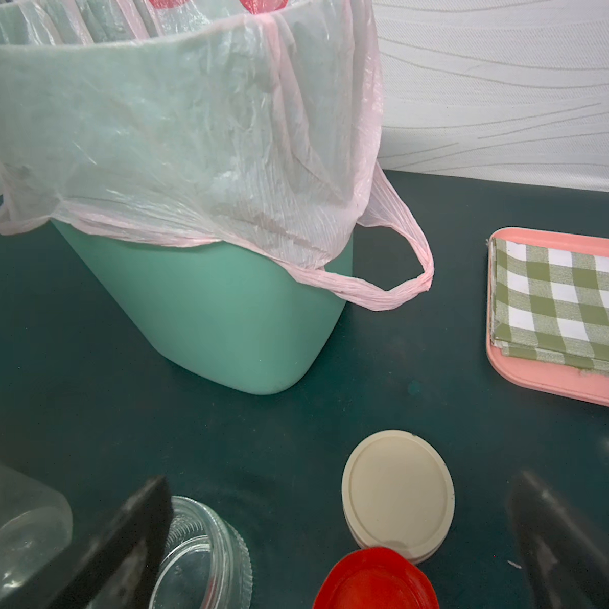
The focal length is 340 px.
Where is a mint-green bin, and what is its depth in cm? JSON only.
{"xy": [216, 319], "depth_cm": 24.7}
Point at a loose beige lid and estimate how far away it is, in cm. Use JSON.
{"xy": [397, 493], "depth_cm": 24.7}
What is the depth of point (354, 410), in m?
0.309
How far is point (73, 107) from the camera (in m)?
0.137
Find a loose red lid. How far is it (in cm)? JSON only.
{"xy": [375, 584], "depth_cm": 21.0}
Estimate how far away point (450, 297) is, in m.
0.395
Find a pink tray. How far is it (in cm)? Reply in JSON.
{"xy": [523, 371], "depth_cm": 31.9}
